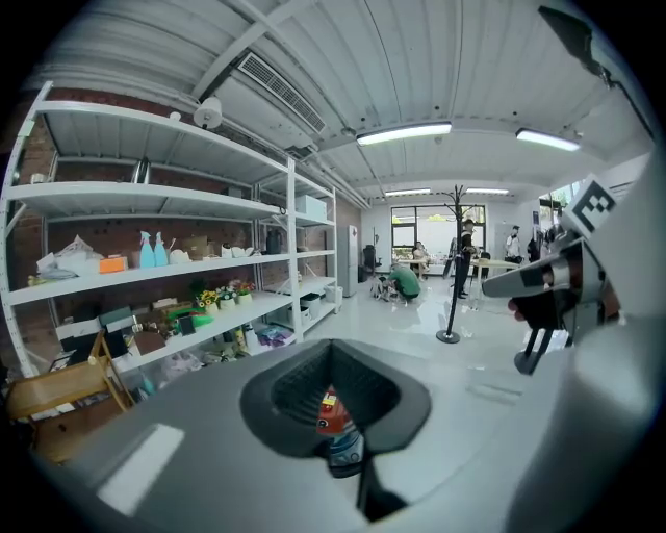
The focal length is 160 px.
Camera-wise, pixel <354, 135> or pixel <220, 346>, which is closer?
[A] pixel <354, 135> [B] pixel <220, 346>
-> [B]
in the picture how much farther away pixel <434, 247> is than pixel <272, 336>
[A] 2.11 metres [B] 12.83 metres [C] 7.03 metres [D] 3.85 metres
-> [D]
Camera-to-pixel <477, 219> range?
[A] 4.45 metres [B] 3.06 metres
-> [A]
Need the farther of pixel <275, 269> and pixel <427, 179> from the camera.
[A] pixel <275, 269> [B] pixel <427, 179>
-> [B]
